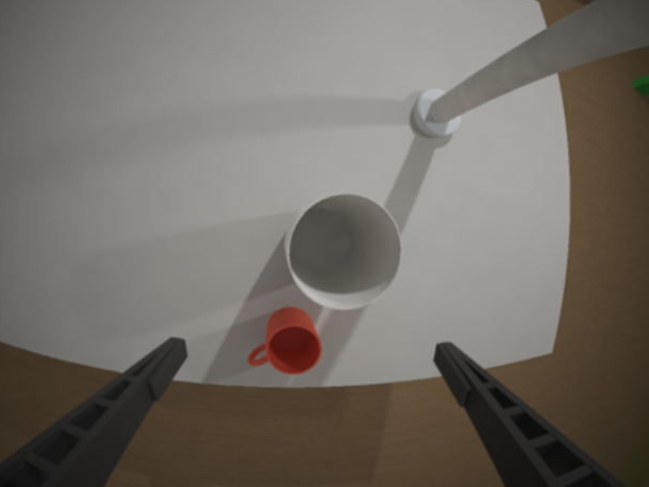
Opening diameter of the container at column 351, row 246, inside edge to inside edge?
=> About 11 cm
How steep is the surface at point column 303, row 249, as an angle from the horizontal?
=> About 0 deg
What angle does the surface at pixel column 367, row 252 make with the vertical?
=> About 2 deg
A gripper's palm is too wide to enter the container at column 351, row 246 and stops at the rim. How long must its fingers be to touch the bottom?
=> About 19 cm
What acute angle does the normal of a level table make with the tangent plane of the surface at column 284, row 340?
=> About 90 deg
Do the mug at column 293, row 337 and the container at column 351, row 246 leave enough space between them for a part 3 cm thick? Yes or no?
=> Yes
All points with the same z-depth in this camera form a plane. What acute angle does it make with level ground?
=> About 10 deg
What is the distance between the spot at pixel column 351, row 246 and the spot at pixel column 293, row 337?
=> About 18 cm
